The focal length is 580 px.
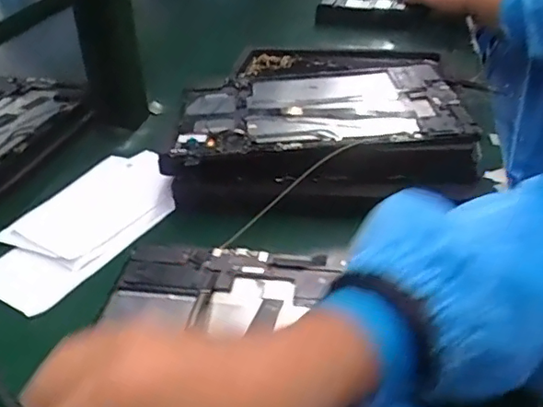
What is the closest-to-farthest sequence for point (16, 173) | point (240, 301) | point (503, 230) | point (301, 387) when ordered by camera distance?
point (301, 387)
point (503, 230)
point (240, 301)
point (16, 173)

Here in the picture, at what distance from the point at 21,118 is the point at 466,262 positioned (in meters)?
0.503

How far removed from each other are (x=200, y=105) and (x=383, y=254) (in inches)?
12.35

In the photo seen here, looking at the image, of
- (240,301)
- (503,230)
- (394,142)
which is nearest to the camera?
(503,230)

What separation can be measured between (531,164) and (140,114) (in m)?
0.618

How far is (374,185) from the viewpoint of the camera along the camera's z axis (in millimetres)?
468

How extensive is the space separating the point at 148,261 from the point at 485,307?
0.223 metres

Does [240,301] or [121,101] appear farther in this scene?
[121,101]

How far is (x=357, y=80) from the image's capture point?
558 millimetres

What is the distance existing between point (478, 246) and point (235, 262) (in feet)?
0.561

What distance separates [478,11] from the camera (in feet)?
3.024

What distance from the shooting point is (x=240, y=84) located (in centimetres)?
55.1

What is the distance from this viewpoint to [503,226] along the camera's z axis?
261mm

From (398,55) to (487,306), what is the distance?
546 millimetres

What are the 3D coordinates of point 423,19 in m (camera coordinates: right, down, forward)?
(0.234, -0.283, 0.893)

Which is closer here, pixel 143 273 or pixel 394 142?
pixel 143 273

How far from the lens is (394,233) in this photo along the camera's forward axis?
0.866 feet

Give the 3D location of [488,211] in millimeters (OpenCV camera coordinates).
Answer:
(102, 4, 272)

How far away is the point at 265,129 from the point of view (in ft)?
1.580

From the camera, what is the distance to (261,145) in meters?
0.454

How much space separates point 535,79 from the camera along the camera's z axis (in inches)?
28.82

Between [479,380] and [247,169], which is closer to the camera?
[479,380]

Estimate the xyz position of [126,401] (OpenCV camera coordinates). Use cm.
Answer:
(-4.6, 6.3, 18.5)
